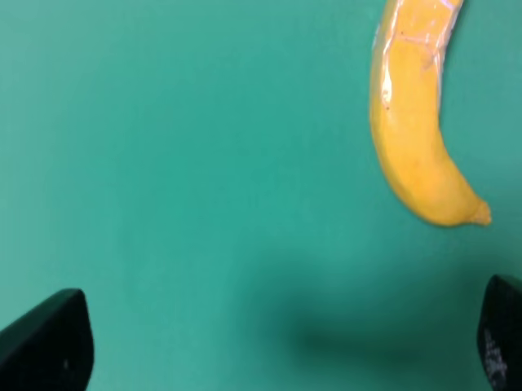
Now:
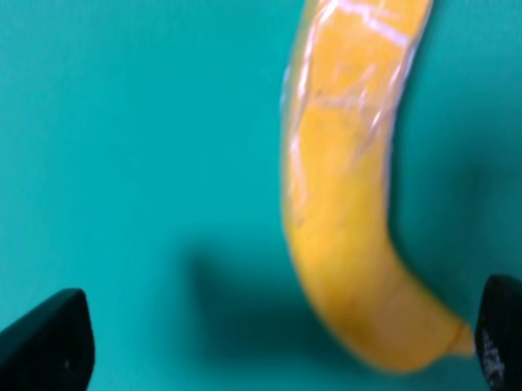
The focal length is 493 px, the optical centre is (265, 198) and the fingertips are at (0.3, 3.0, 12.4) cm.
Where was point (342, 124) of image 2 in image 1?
[414, 52]
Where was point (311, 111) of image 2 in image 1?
[396, 43]
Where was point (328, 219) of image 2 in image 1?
[404, 108]
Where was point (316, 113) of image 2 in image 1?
[399, 44]
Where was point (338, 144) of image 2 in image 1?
[411, 63]
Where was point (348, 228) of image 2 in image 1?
[416, 113]
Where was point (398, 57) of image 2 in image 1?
[448, 16]
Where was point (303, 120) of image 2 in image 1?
[391, 48]
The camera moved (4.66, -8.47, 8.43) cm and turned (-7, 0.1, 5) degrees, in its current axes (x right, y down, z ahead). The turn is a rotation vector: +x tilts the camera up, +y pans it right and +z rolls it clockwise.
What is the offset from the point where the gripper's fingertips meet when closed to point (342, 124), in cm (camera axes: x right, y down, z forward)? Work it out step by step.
Match in image 1: (414, 52)
Lens distortion: small
Corrected for the turn = (414, 52) rotated by (7, -0.1, -5) degrees = (403, -29)
Shift in y = -29 - 124 = -153 px
Pixels from centre = -29 - 198 = -227 px
Depth = (focal length * move down - pixels from centre * move ahead) / shift = (493 * (-8.47) - (-227) * 8.43) / (-153) = (-4175.71 - (-1913.61)) / (-153) = -2262.1 / (-153) = 14.8 cm
Right of the camera = (x - centre x) * depth / focal length = (342 - 265) * 14.8 / 493 = 2.3 cm
Down from the camera = (y - centre y) * depth / focal length = (124 - 198) * 14.8 / 493 = -2.2 cm
From the fingertips = (right, down, depth) - fingertips = (2.3, -2.2, 14.8) - (0.3, 3.0, 12.4) = (2.0, -5.2, 2.4) cm
Between the fingers? no
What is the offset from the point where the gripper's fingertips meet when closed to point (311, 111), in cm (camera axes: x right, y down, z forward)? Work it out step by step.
Match in image 1: (396, 43)
Lens distortion: small
Corrected for the turn = (396, 43) rotated by (7, -0.1, -5) degrees = (384, -38)
Shift in y = -38 - 111 = -149 px
Pixels from centre = -38 - 198 = -236 px
Depth = (focal length * move down - pixels from centre * move ahead) / shift = (493 * (-8.47) - (-236) * 8.43) / (-149) = (-4175.71 - (-1989.48)) / (-149) = -2186.23 / (-149) = 14.7 cm
Right of the camera = (x - centre x) * depth / focal length = (311 - 265) * 14.7 / 493 = 1.4 cm
Down from the camera = (y - centre y) * depth / focal length = (111 - 198) * 14.7 / 493 = -2.6 cm
From the fingertips = (right, down, depth) - fingertips = (1.4, -2.6, 14.7) - (0.3, 3.0, 12.4) = (1.1, -5.6, 2.3) cm
Between the fingers? no
